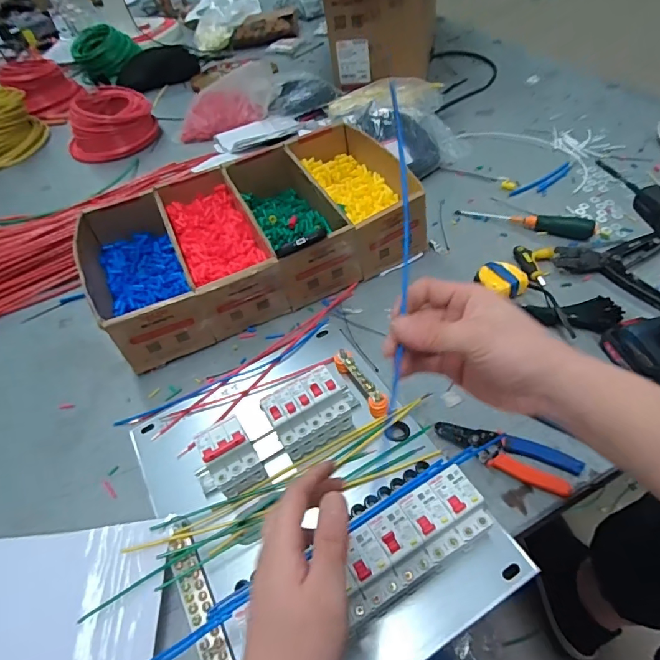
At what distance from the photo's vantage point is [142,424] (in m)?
0.624

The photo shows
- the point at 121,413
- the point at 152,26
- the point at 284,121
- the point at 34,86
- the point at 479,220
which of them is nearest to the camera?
the point at 121,413

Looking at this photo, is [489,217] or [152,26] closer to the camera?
[489,217]

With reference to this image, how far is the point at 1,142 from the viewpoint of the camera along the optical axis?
1.290 m

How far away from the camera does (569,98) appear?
3.471 feet

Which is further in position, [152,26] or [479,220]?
[152,26]

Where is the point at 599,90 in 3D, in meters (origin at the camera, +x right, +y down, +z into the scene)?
(0.653, -0.579, 1.096)

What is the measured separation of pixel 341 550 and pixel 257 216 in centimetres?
65.3

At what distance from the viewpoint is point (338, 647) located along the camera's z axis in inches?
10.89

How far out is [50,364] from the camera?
0.731 metres

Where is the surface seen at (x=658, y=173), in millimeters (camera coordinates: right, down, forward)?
(623, -297, 859)

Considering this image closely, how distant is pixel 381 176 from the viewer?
0.838m

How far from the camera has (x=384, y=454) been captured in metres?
0.549

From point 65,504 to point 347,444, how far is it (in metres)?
0.365

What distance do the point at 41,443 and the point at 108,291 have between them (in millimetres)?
256

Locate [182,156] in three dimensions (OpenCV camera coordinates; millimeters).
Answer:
(-386, -454, 1186)

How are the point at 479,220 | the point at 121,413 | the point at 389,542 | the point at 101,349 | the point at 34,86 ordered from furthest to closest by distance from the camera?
the point at 34,86, the point at 479,220, the point at 101,349, the point at 121,413, the point at 389,542

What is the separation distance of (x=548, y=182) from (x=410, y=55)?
21.48 inches

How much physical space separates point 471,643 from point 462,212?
0.759m

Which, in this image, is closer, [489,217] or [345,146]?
[489,217]

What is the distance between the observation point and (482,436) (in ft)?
1.803

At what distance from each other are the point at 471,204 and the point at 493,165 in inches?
5.96

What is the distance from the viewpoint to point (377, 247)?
0.731m
